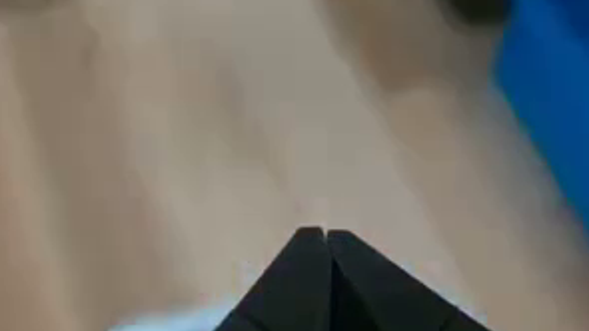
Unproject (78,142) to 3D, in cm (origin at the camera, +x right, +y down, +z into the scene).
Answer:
(-8.0, -0.9, 23.6)

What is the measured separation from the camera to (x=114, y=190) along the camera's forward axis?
23.1 centimetres

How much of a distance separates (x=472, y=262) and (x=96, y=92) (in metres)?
0.15

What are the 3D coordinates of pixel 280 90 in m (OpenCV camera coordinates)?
(-0.006, -0.030, 0.256)

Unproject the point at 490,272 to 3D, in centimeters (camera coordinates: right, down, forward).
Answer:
(7.1, 3.9, 24.1)

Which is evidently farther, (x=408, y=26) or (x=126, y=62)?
(x=408, y=26)

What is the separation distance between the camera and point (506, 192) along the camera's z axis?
25.4cm

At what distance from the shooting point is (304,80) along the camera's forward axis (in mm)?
260

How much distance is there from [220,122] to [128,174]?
0.131ft

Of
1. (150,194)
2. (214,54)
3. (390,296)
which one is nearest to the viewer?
(390,296)

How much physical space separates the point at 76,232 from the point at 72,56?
7.1cm

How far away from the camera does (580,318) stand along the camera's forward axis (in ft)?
0.79

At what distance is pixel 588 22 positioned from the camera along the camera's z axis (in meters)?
0.27

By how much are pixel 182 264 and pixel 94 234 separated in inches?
1.28

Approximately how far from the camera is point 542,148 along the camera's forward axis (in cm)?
25.7

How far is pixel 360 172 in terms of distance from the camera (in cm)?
24.8

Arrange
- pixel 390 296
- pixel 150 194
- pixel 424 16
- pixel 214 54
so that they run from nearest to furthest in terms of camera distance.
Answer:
1. pixel 390 296
2. pixel 150 194
3. pixel 214 54
4. pixel 424 16

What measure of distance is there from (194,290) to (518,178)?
0.433 ft

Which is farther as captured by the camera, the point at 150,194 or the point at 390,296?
the point at 150,194

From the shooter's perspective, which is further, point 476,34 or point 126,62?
point 476,34

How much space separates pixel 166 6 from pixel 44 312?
12.9cm

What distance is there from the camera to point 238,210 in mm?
235

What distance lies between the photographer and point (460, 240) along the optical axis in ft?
0.80
